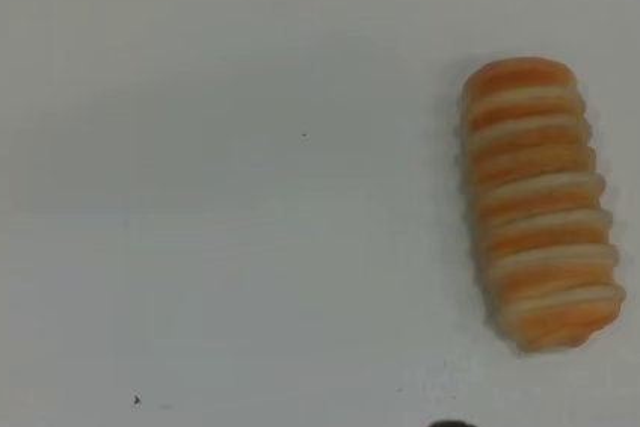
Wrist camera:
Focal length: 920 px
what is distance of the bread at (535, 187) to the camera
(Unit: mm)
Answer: 438 millimetres
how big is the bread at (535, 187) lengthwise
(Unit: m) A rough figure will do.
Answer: 0.14 metres
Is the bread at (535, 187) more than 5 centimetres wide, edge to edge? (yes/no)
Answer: yes
